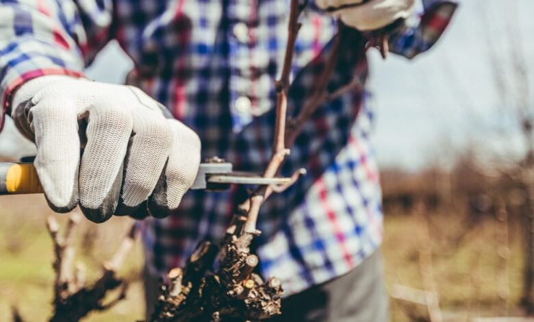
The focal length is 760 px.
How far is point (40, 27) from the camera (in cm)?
57.2
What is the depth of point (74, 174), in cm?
43.9
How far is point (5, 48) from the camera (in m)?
0.561
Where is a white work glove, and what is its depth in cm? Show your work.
Pixel: (109, 146)
Endpoints: (13, 102), (188, 187)
Apparent size = sqrt((188 - 13)^2 + (187 - 102)^2) = 195 px
True size: about 11.5 cm
Distance from the camera = focal length * true size / apparent size = 760 * 11.5 / 195 = 44.8 cm
